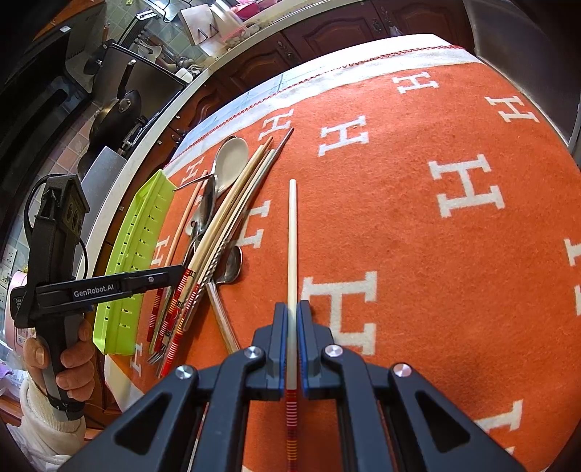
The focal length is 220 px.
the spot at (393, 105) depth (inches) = 6.2
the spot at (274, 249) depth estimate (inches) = 6.3
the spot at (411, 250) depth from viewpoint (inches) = 4.3
